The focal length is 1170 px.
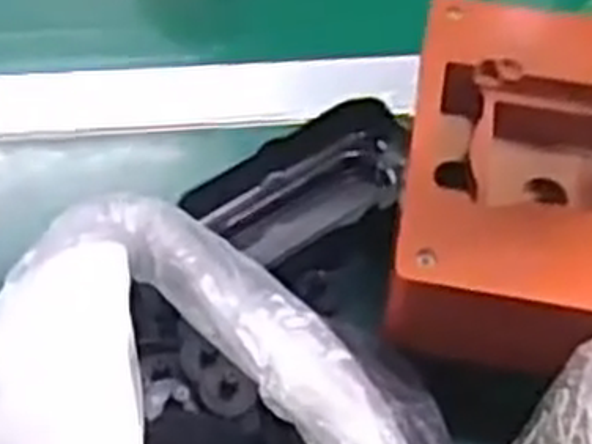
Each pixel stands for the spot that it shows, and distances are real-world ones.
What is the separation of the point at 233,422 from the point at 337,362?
4.5 centimetres

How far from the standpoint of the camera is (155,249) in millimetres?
385

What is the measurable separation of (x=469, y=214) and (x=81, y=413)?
153mm

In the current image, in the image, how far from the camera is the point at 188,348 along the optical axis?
1.322 ft

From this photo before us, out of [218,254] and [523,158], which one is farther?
[523,158]

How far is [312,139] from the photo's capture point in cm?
50.1

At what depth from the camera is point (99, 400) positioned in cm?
35.7

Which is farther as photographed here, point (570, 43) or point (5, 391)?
point (570, 43)

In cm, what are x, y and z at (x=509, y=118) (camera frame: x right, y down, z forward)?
(8.6, -4.2, 48.3)

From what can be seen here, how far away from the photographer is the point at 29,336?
365 mm

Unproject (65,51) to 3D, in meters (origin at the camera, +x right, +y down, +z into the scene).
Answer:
(-0.402, -0.297, 2.008)

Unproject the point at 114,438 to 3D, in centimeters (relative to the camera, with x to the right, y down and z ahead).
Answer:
(-5.5, 6.5, 35.1)

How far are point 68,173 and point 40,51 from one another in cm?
156.0

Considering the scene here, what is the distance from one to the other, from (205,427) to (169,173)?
157mm

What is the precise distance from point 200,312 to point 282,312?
27mm

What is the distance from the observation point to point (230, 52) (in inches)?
67.98

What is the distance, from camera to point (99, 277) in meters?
0.37

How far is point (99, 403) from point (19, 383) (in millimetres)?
26

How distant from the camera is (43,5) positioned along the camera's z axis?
2.03 meters

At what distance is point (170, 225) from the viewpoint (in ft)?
1.28
